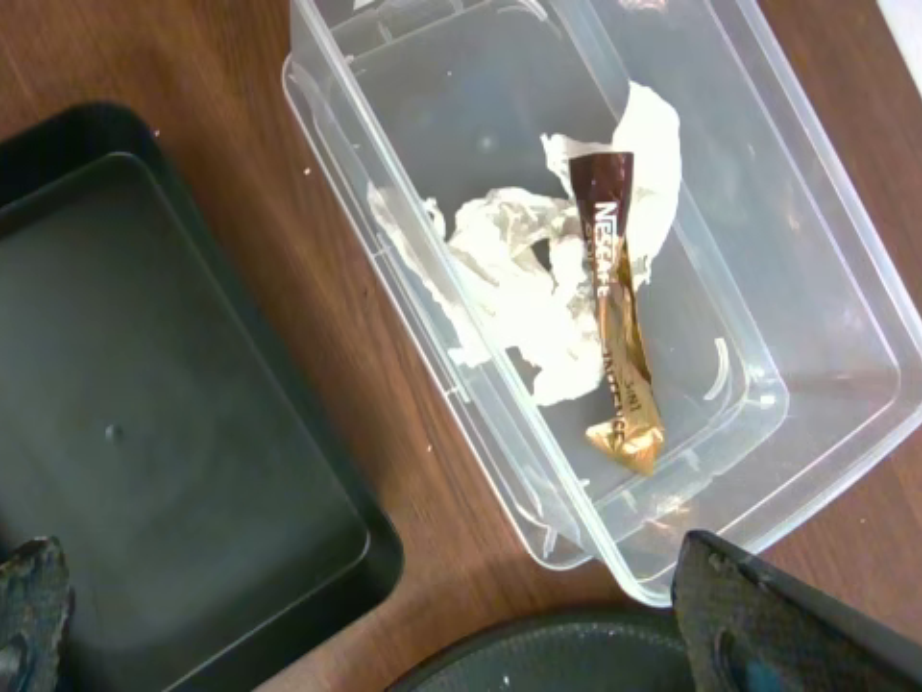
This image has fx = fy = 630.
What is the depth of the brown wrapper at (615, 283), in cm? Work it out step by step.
Physical size ≈ 16.8 cm
Edge pixels: (608, 155), (627, 465)
Size in pixels = √((627 − 608)² + (465 − 155)²) = 311 px
Distance from the camera = focal length × physical size ÷ size in pixels = 630 × 16.8 ÷ 311 = 34.0 cm
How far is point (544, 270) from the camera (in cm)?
33.2
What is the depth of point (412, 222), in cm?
26.9
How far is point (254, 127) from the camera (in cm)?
33.7
